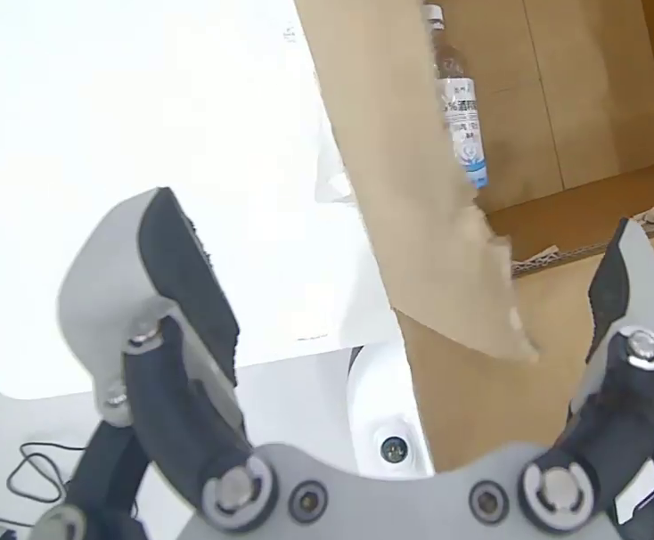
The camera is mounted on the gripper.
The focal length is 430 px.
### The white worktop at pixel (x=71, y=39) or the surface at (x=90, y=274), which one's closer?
the surface at (x=90, y=274)

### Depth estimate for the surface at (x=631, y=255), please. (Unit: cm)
approximately 9.7 centimetres

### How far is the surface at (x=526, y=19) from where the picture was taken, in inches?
approximately 13.2 inches

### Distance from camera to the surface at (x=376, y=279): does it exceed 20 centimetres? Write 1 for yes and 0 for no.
1

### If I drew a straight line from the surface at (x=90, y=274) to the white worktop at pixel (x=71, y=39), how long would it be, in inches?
approximately 16.6 inches

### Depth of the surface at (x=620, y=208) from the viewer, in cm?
approximately 28.3 centimetres

